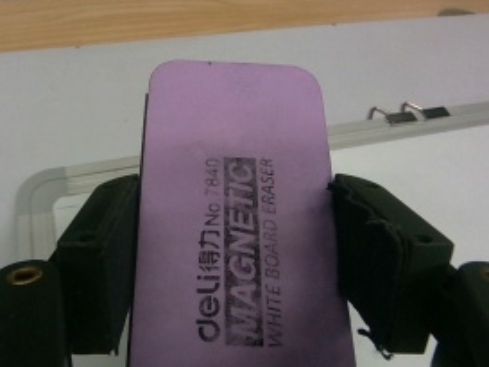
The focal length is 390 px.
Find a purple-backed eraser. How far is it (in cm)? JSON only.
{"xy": [242, 337], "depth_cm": 7.5}
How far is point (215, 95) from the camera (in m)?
0.098
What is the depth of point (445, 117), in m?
0.242
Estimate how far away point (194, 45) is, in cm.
27.8
